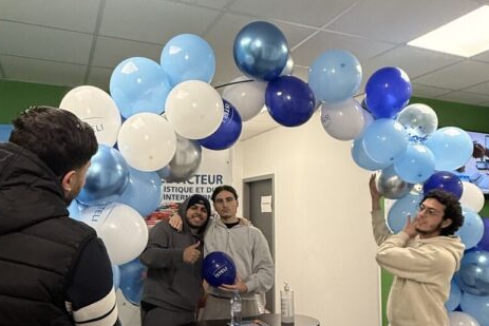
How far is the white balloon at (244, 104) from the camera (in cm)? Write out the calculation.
Edges: (216, 88), (266, 88)
Actual span ≈ 26.2 cm
Span in pixels = 266 − 216 = 50 px
Focal length ≈ 450 px
Distance = focal length × actual span ÷ span in pixels = 450 × 26.2 ÷ 50 = 235.8 cm
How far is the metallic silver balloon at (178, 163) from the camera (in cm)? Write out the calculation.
Edges: (194, 141), (170, 182)
Actual span ≈ 24.6 cm
Span in pixels = √((194 − 170)² + (182 − 141)²) = 48 px
Distance = focal length × actual span ÷ span in pixels = 450 × 24.6 ÷ 48 = 230.6 cm
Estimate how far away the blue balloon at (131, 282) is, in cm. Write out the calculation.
Edges: (137, 258), (134, 305)
Actual span ≈ 27.9 cm
Span in pixels = √((137 − 134)² + (305 − 258)²) = 47 px
Distance = focal length × actual span ÷ span in pixels = 450 × 27.9 ÷ 47 = 267.1 cm
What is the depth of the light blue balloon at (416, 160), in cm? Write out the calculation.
Edges: (429, 148), (401, 180)
Actual span ≈ 23.3 cm
Span in pixels = √((429 − 401)² + (180 − 148)²) = 43 px
Distance = focal length × actual span ÷ span in pixels = 450 × 23.3 ÷ 43 = 243.8 cm
